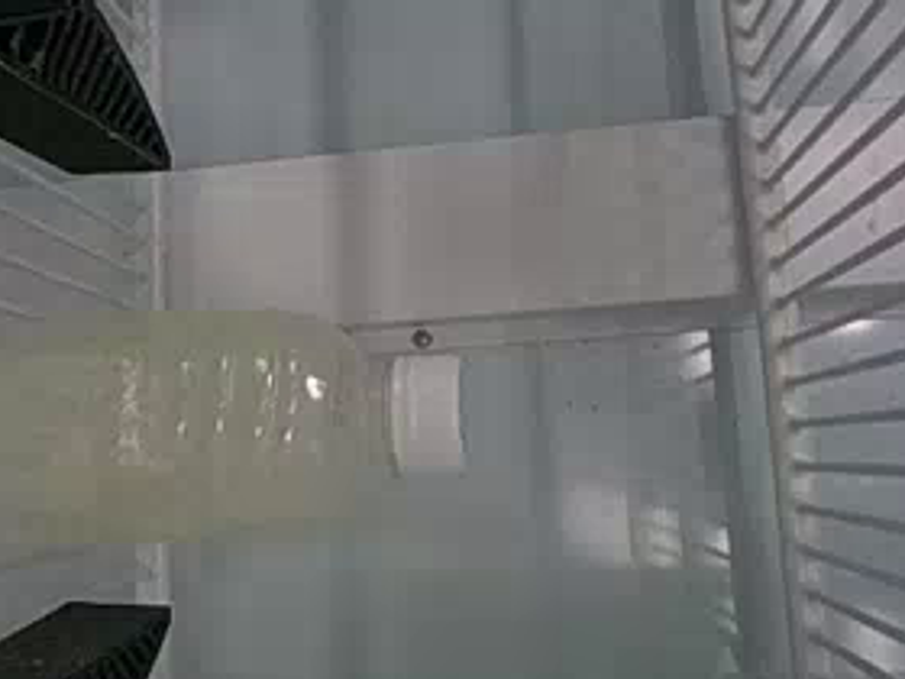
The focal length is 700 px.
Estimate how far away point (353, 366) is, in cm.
18.0
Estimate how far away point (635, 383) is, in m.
0.330
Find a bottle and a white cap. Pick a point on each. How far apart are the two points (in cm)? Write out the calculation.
Bottle: pixel (150, 428), depth ≈ 16.9 cm
White cap: pixel (428, 376), depth ≈ 17.2 cm
Difference in the image plane ≈ 6.8 cm
Depth difference = 17.2 − 16.9 = 0.3 cm
Straight-line distance = √(difference in the image plane² + depth difference²) = √(6.8² + 0.3²) = 6.8 cm
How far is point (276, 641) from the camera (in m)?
0.332
